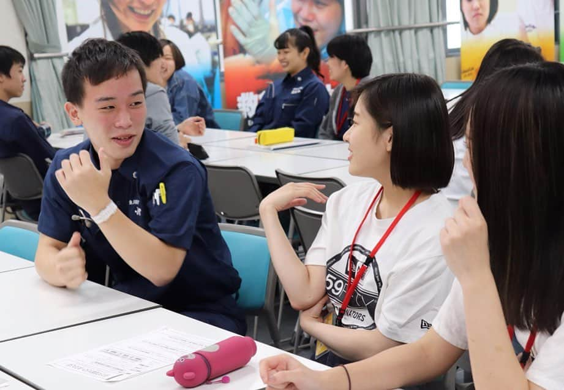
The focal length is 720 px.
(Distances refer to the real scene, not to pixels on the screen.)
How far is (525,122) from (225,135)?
442 cm

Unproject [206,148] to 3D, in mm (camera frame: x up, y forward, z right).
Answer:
(312, 4770, -505)

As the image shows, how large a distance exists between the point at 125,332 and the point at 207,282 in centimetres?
54

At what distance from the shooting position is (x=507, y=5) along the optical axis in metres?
5.57

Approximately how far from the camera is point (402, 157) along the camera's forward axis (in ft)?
5.68

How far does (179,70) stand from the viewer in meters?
6.24

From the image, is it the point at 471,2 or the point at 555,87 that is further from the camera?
the point at 471,2

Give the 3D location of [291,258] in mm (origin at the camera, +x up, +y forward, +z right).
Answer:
(-169, 1905, 26)

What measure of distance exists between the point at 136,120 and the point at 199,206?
1.01 ft

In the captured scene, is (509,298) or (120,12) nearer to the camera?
(509,298)

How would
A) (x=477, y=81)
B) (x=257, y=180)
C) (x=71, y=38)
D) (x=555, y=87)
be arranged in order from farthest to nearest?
(x=71, y=38), (x=257, y=180), (x=477, y=81), (x=555, y=87)

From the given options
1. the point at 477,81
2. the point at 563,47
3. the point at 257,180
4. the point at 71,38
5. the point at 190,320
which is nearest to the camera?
the point at 190,320

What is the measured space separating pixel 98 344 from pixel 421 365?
0.67m

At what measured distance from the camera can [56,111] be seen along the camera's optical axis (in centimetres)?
770

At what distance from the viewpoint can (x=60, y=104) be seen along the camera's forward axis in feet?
25.4

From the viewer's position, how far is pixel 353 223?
184 cm

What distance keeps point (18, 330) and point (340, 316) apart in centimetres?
77

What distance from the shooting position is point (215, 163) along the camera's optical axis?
388 centimetres

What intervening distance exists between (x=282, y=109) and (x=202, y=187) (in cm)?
364

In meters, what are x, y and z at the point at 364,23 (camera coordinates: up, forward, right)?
(1.64, 6.87, 0.79)

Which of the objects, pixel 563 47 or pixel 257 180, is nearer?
pixel 257 180

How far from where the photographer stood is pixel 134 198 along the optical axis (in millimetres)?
2051

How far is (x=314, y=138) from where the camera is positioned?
5.20 metres
